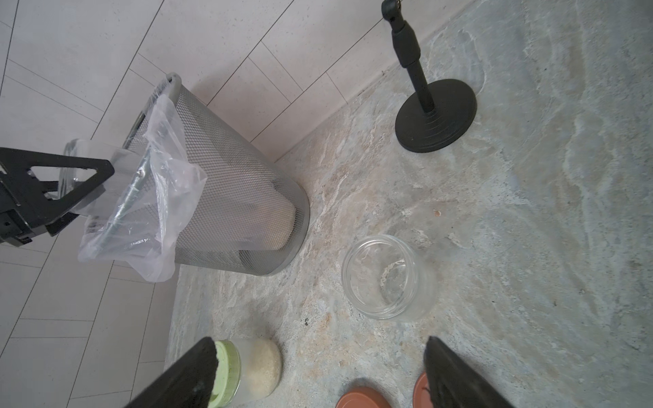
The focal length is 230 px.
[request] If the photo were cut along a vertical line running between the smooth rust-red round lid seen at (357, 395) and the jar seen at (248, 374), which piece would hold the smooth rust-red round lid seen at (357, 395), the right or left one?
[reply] right
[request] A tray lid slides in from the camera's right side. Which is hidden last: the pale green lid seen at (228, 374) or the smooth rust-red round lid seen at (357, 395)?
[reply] the pale green lid
